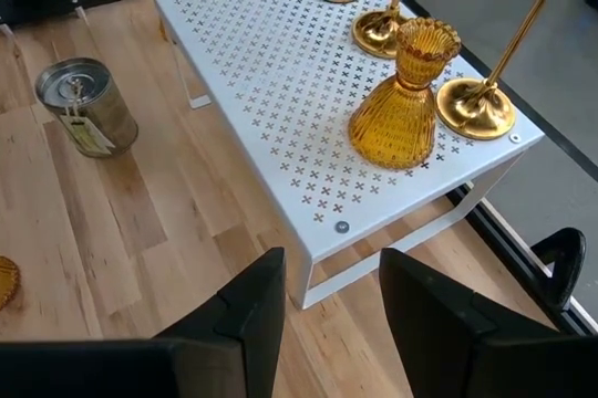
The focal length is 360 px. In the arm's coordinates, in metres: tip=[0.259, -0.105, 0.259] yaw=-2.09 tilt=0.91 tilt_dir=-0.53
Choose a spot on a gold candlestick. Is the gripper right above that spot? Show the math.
Gold candlestick: pixel (476, 108)
Where the gripper would land: (311, 371)
Offset right in the image ≈ 0.129 m
Offset up in the image ≈ 0.177 m
Image right, in the arm's axes = (cos(yaw), sin(yaw)) = (cos(-2.09), sin(-2.09)) = (-0.496, -0.868)
Image up, in the arm's axes = (-sin(yaw), cos(yaw)) = (0.868, -0.496)
Move = offset right × image right + offset up × image up = 0.129 × (-0.496, -0.868) + 0.177 × (0.868, -0.496) = (0.090, -0.200) m
New position = tip + move = (0.259, -0.105) + (0.090, -0.200) = (0.349, -0.305) m
Distance to move = √(0.090² + (-0.200)²) = 0.219 m
Lined up (within 0.02 m)? 0.219 ≥ 0.02, so no
